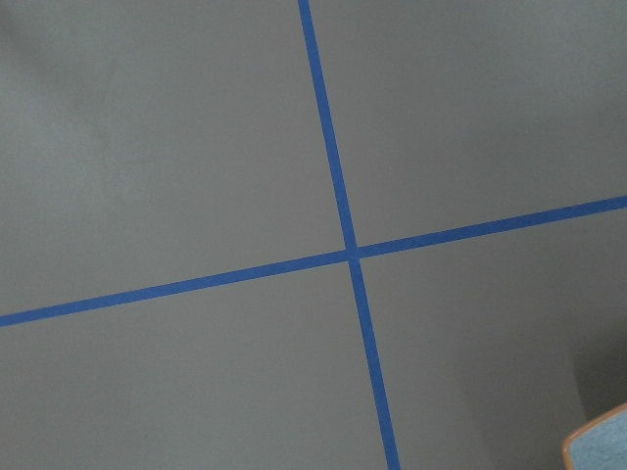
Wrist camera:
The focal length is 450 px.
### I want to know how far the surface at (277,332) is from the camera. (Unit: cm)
I'd say 39.5 cm.

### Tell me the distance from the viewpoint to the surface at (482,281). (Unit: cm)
About 38.2 cm from the camera.

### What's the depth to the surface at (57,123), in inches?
17.3 in from the camera.

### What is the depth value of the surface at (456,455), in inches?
14.5 in from the camera.

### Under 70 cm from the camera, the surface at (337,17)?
yes

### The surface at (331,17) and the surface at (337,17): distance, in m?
I get 0.005 m.

